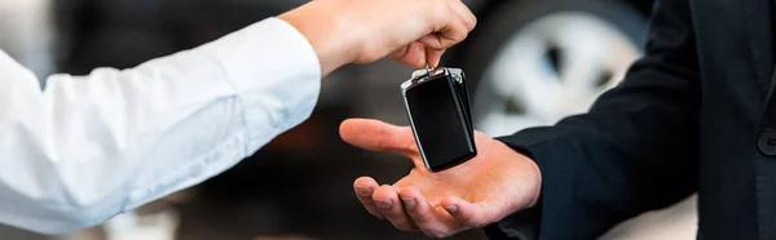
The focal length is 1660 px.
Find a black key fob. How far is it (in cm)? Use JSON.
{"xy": [440, 116], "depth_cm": 130.1}
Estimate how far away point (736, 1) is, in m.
1.460
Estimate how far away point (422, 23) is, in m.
1.245
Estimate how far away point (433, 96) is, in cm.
129.3
